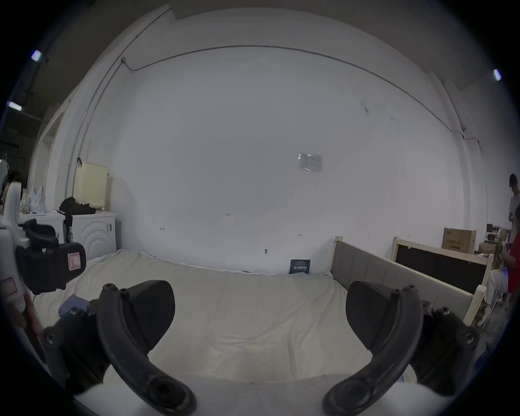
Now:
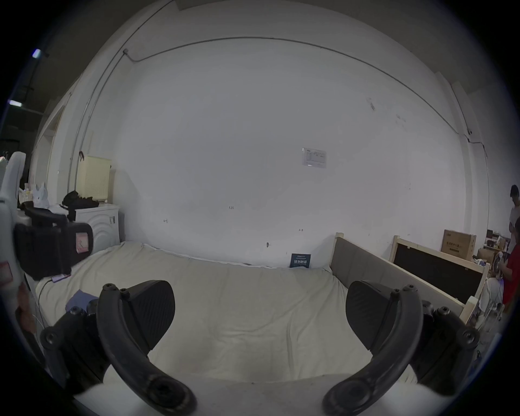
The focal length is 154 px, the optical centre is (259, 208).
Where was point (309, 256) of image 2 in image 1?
[308, 261]
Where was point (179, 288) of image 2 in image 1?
[178, 292]
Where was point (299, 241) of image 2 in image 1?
[297, 247]
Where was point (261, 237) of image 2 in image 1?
[259, 243]
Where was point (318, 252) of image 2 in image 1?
[318, 256]
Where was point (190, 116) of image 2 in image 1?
[186, 123]
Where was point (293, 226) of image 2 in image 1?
[292, 231]
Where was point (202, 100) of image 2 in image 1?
[198, 107]
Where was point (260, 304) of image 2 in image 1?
[260, 311]
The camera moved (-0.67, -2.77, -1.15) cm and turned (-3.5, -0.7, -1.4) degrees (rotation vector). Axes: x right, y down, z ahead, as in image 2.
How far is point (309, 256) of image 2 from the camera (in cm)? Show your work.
Same point in image 1: (308, 261)
Lens distortion: small
With the camera's turn undone = (308, 261) rotated by (3.5, 0.7, 1.4) degrees = (308, 252)
Parallax in y = 252 - 256 = -4 px, too small to triangulate
Depth: about 130.1 cm
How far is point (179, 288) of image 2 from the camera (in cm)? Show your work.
Same point in image 1: (178, 292)
Lens distortion: too large to triangulate
Depth: about 72.9 cm
